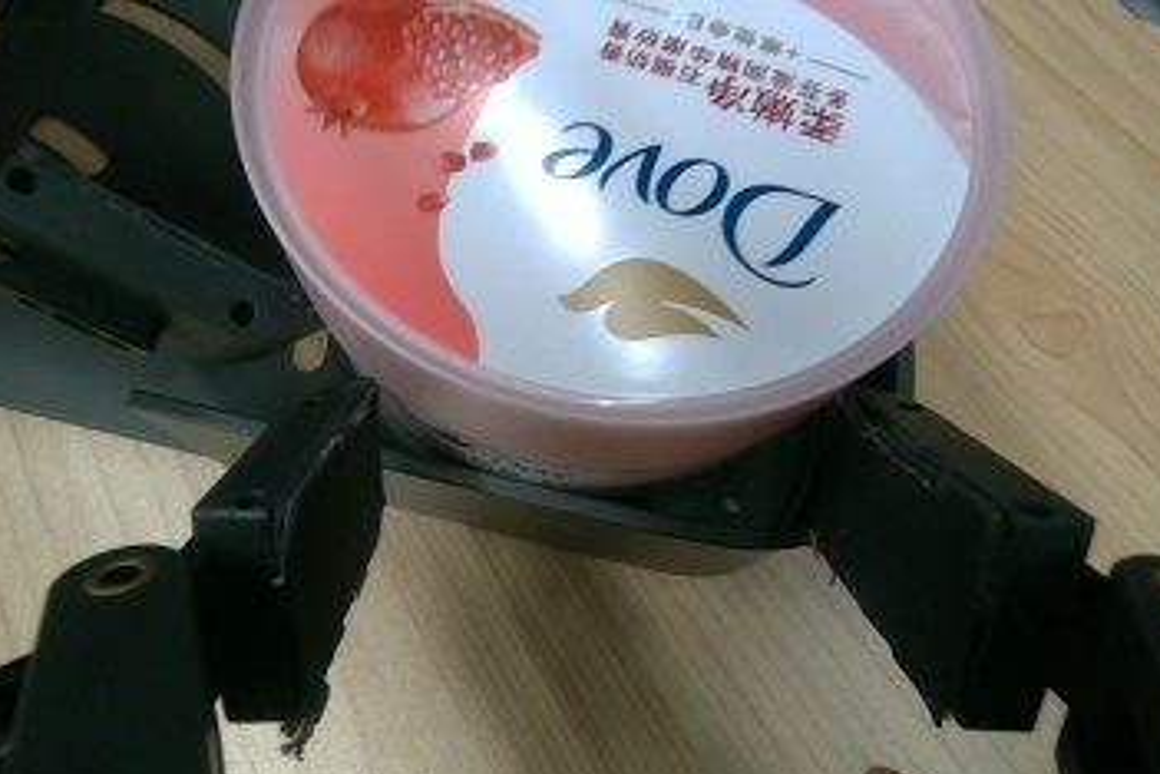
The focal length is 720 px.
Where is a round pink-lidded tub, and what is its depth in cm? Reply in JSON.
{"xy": [629, 206], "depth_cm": 8.6}
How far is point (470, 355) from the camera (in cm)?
8.1
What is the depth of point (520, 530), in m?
0.137
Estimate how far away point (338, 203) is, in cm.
8.5
